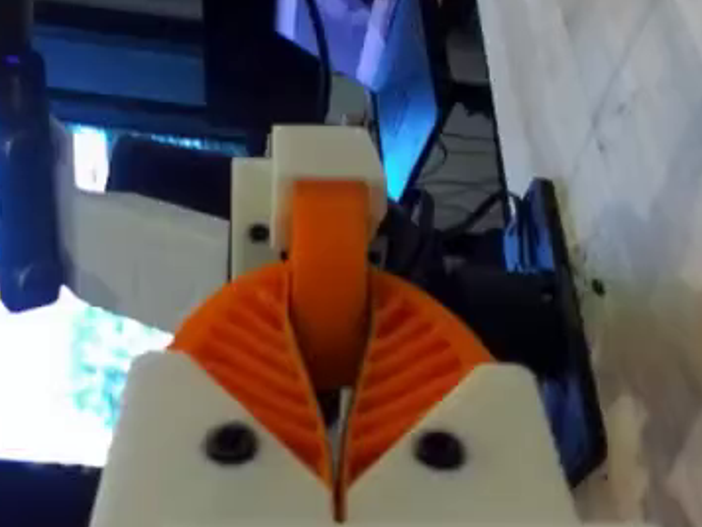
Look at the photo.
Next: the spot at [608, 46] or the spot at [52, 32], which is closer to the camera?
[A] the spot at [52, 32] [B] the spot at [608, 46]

[B] the spot at [608, 46]

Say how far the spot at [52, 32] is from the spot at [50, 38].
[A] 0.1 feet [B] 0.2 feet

[A] 0.1 feet

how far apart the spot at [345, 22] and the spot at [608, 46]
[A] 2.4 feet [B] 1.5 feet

[A] 2.4 feet

